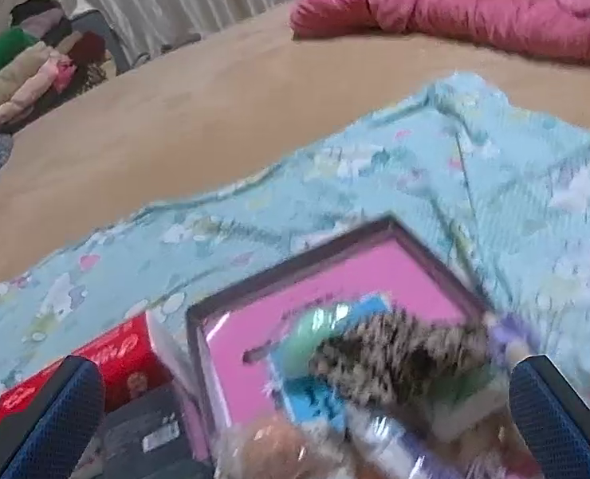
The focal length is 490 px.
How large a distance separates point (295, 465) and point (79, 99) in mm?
1759

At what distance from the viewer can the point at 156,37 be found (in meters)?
2.68

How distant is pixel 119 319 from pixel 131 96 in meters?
1.02

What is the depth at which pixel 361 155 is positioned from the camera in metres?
0.66

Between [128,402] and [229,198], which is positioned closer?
[128,402]

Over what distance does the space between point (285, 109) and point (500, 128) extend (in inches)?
16.79

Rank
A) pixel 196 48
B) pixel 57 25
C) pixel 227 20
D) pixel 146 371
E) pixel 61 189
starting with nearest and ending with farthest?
pixel 146 371
pixel 61 189
pixel 196 48
pixel 57 25
pixel 227 20

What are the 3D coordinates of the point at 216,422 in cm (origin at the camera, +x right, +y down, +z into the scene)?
(-6.3, 14.6, 36.9)

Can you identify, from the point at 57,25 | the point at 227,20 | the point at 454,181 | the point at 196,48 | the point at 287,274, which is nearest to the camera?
the point at 287,274

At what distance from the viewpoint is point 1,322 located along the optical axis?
0.64 m

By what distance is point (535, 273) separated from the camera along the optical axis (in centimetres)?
38.5

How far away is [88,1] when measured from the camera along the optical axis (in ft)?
7.94

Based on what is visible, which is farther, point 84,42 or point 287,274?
point 84,42

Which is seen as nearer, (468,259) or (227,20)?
(468,259)

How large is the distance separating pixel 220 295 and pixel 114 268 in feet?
0.82

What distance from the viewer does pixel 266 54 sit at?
4.085 ft

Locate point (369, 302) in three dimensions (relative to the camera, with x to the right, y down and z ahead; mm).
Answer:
(66, 57, 436)

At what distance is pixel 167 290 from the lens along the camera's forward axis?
0.57m

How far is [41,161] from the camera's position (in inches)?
47.11

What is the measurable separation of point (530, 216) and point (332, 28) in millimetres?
873

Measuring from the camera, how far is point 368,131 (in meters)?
0.71

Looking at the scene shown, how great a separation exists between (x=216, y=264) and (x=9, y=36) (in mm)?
1756

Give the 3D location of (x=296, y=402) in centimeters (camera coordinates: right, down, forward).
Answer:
(0.0, 12.9, 37.6)
